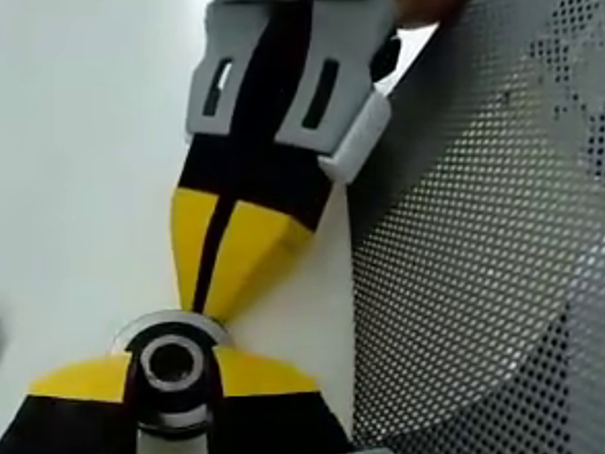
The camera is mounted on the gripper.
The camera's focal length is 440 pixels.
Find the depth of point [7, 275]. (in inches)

It's about 5.9 inches away.

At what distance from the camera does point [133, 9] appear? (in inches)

That's 12.9 inches.

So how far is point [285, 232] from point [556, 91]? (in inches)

Close to 4.4 inches.

